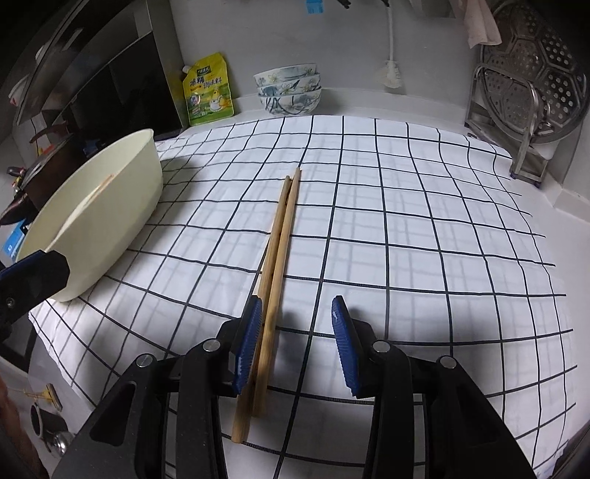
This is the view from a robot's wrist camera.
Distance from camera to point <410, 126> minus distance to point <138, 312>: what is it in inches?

It's 4.0 inches deeper.

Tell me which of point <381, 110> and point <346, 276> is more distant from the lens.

Point <381, 110> is farther.

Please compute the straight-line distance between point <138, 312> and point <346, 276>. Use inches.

That's roughly 6.8 inches.

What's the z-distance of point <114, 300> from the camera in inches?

I'd say 6.4 inches.

